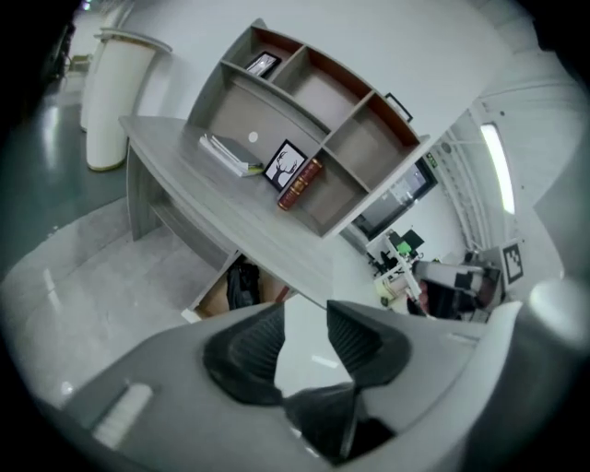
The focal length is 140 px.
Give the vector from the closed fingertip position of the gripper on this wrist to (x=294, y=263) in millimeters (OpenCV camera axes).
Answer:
(-22, 28, 278)

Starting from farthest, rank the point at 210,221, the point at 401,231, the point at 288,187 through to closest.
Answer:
the point at 401,231 > the point at 288,187 > the point at 210,221

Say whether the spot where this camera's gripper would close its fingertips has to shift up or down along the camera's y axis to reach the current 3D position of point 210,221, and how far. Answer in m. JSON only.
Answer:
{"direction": "up", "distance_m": 0.083}

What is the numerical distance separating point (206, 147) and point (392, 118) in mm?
755

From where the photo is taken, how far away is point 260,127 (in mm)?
564

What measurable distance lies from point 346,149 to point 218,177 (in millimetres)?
532

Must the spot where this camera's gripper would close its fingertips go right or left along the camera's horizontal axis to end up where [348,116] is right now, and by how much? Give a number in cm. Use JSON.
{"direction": "right", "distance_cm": 16.0}

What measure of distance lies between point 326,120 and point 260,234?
0.561 meters

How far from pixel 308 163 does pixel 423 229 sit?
421.2 cm

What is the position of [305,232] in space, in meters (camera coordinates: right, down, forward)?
(0.024, -0.007, 0.549)

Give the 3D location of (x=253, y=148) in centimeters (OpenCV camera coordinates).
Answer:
(-23.5, -43.4, 62.0)

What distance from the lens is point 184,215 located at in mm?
684

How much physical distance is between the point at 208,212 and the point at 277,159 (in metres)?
0.446

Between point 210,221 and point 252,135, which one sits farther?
point 252,135

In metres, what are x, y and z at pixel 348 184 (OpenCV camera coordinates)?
(0.234, -0.235, 0.617)

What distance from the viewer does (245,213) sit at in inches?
15.22

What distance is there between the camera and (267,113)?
1.731 ft

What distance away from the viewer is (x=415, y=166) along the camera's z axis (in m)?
2.569

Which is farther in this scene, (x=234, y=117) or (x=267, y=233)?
(x=234, y=117)

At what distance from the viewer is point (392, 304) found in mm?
2285

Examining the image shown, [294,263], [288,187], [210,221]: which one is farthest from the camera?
[288,187]

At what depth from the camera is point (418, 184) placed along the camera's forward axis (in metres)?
2.725

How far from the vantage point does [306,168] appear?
46.6 cm

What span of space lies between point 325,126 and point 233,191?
40.2 centimetres

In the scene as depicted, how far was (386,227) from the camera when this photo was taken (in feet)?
10.859

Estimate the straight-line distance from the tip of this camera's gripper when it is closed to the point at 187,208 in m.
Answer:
0.384

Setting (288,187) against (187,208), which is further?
(288,187)
